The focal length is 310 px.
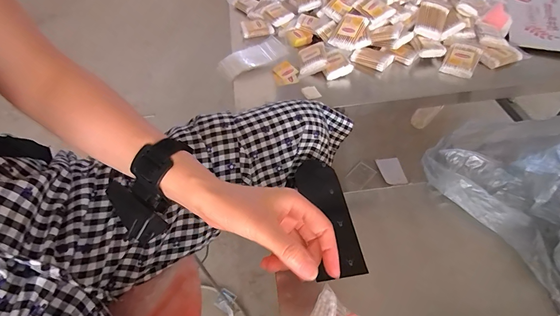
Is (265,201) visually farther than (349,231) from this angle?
No

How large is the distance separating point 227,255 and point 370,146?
1.964ft

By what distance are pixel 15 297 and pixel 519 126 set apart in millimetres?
653

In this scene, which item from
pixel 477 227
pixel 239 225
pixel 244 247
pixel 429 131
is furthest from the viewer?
pixel 429 131

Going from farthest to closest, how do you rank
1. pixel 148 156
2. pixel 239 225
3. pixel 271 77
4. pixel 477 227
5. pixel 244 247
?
pixel 244 247
pixel 271 77
pixel 477 227
pixel 148 156
pixel 239 225

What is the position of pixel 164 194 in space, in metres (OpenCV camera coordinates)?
(-0.115, 0.036, 0.306)

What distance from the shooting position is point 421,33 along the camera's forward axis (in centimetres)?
63.2

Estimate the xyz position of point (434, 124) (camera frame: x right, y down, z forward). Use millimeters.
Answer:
(600, -128, 1194)

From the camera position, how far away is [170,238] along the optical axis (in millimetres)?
396

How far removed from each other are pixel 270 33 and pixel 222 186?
1.772 ft

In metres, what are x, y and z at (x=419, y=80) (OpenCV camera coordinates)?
(0.276, -0.152, 0.608)

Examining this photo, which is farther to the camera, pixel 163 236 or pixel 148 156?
pixel 163 236

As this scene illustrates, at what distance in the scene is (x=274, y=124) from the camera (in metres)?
0.453

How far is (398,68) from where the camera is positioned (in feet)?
2.122

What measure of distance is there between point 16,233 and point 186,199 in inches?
5.79

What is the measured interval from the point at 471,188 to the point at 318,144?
0.698 ft

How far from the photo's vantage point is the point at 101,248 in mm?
332

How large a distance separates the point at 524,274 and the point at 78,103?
0.499 meters

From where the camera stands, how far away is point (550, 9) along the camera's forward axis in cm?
76.9

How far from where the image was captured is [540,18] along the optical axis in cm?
73.6

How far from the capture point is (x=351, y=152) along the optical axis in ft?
3.555

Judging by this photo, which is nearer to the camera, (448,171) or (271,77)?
(448,171)

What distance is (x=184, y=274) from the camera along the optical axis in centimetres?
40.3
